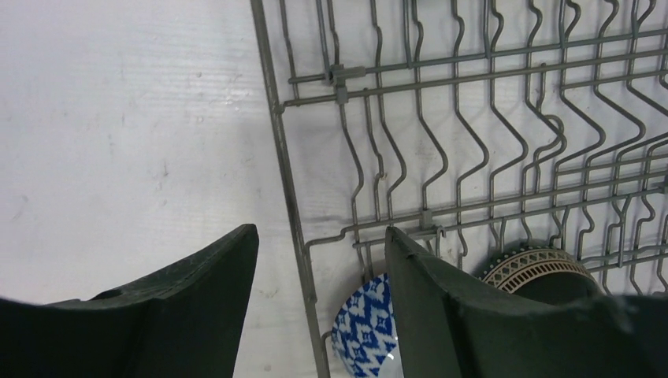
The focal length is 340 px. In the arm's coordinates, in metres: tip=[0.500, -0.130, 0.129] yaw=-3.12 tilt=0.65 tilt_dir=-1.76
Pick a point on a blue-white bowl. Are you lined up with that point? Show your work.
Blue-white bowl: at (364, 331)
Where the gripper would land, going straight down: (303, 178)
Gap right in the picture ≈ 0.040 m
Gap up in the picture ≈ -0.105 m
Picture right, in the arm's axes = (cos(yaw), sin(yaw)) = (cos(-3.12), sin(-3.12)) = (-1.000, -0.022)
Picture up, in the arm's axes = (-sin(yaw), cos(yaw)) = (0.022, -1.000)
Move = gap right * picture right + gap up * picture up = 0.040 * (-1.000, -0.022) + (-0.105) * (0.022, -1.000) = (-0.042, 0.104) m
Target = tip + move = (0.500, -0.130) + (-0.042, 0.104) = (0.458, -0.026) m
Length of the move = sqrt((-0.042)^2 + 0.104^2) = 0.112 m
Lined up (within 0.02 m)? 0.112 >= 0.02, so no
